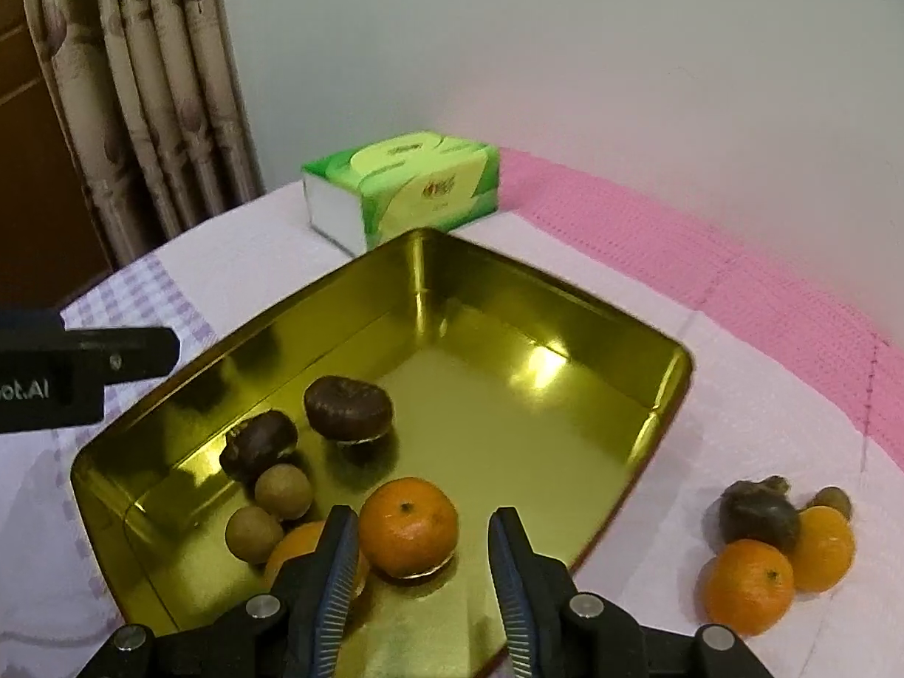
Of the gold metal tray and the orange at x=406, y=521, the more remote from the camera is the gold metal tray.
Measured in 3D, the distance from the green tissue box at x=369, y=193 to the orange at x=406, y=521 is 9 inches.
